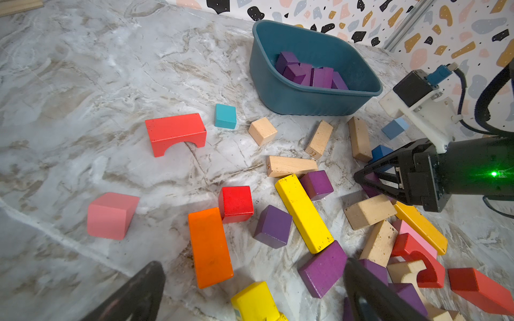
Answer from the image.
The purple bar seen at (320, 273) or the red block seen at (174, 129): which is farther from the fingertips of the gripper?
[A] the purple bar
[B] the red block
B

Is the yellow bar seen at (314, 233) situated within 30 centimetres of the tips of the gripper's fingers, straight-line?
[A] No
[B] Yes
B

From the camera's perspective, does the orange block seen at (211, 256) sit right or left of the hand?
[A] right
[B] left
B

Moving forward 9 centimetres, would the gripper's fingertips stop short of the orange block seen at (211, 256)?
[A] No
[B] Yes
A

